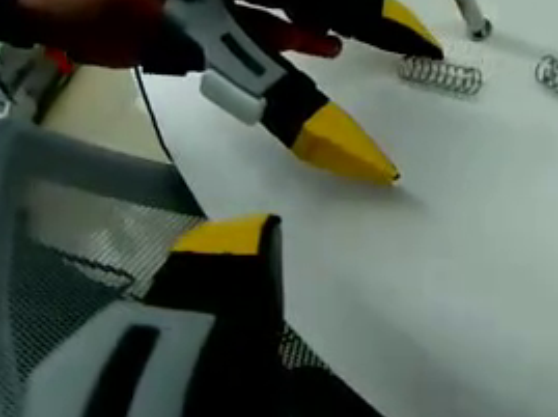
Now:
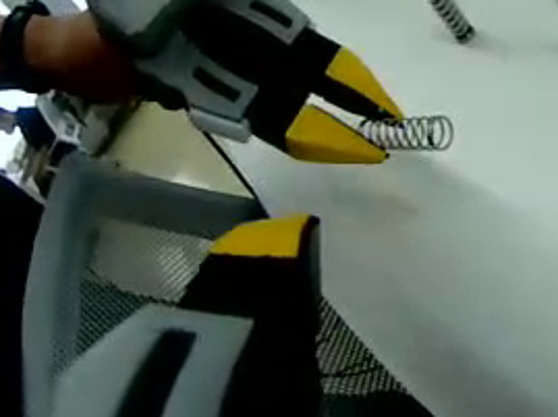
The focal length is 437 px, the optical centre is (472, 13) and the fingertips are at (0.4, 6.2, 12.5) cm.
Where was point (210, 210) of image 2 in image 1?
[133, 175]
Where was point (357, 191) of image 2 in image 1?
[292, 176]
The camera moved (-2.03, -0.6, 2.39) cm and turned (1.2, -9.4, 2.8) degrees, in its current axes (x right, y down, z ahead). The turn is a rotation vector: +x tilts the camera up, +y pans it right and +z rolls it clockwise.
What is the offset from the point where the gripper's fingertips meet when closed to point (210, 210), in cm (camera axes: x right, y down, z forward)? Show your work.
Match in image 1: (133, 175)
Lens distortion: too large to triangulate
Depth by eye ≈ 26.7 cm
Right of the camera ≈ -20.1 cm
Down from the camera ≈ 15.1 cm
From the fingertips = (right, down, depth) - fingertips = (-20.1, 15.1, 26.7) - (0.4, 6.2, 12.5) = (-20.5, 8.9, 14.2) cm
If I closed now, would that point be between the fingertips? no
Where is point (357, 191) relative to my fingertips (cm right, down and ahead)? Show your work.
Match in image 1: (292, 176)
Lens distortion: too large to triangulate
Depth by eye ≈ 25.7 cm
Right of the camera ≈ -7.3 cm
Down from the camera ≈ 11.4 cm
From the fingertips = (right, down, depth) - fingertips = (-7.3, 11.4, 25.7) - (0.4, 6.2, 12.5) = (-7.7, 5.2, 13.2) cm
If I closed now, would that point be between the fingertips? no
